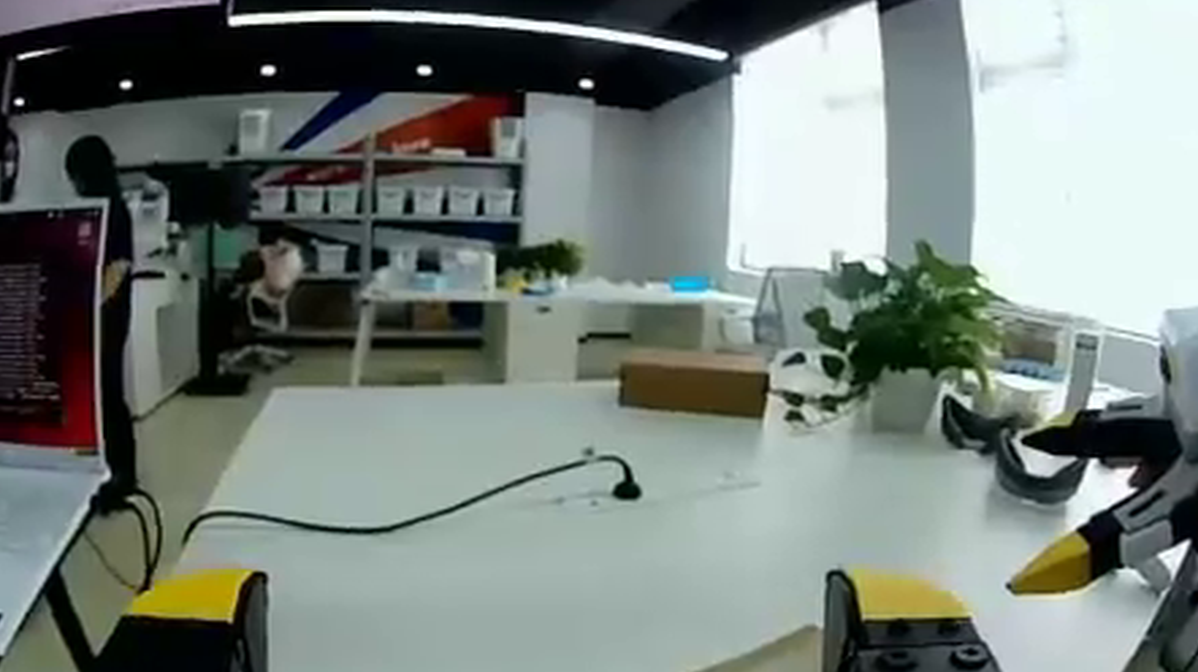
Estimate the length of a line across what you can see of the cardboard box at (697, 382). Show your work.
Physical size: about 29.5 cm
Edges: (621, 376), (766, 388)
Size in pixels = sqrt((766 - 621)^2 + (388 - 376)^2) = 145 px
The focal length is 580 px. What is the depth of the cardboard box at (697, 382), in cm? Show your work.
Depth = focal length * physical size / size in pixels = 580 * 29.5 / 145 = 118.0 cm
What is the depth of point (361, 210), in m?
5.643
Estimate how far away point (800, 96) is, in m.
4.075
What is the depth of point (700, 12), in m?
4.247
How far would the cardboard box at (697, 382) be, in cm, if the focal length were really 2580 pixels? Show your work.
Depth = focal length * physical size / size in pixels = 2580 * 29.5 / 145 = 524.9 cm
